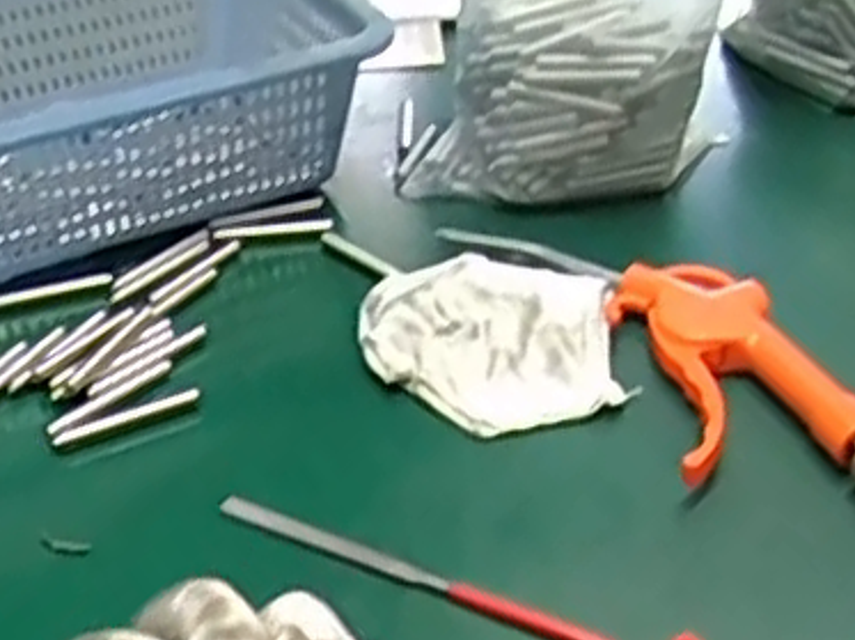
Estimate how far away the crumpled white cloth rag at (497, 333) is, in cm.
56.8
